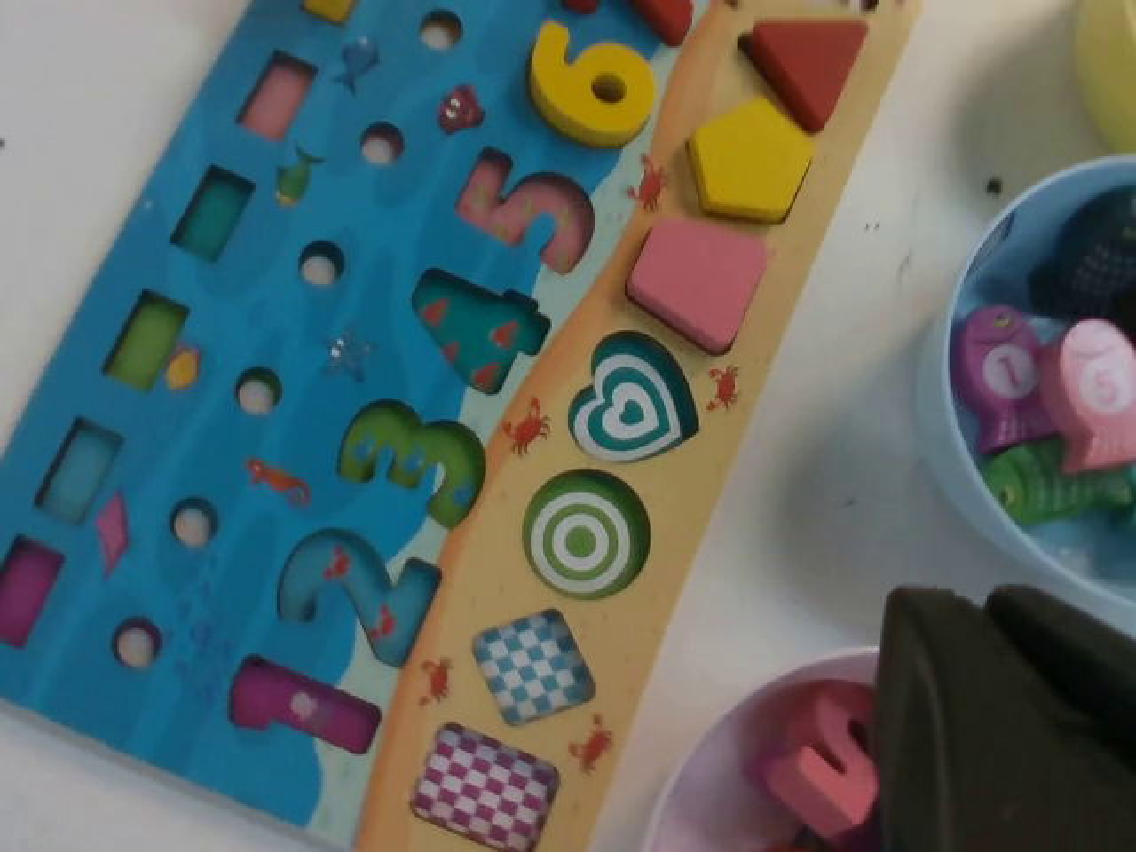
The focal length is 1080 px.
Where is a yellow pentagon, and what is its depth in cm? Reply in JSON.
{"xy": [751, 155], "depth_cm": 30.8}
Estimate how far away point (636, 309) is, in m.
0.304
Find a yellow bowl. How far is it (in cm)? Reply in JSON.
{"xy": [1106, 25], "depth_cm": 31.2}
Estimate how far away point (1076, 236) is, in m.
0.294
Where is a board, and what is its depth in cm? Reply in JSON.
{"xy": [309, 439], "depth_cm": 29.1}
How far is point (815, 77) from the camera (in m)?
0.315
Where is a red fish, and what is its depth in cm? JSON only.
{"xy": [458, 114], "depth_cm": 31.2}
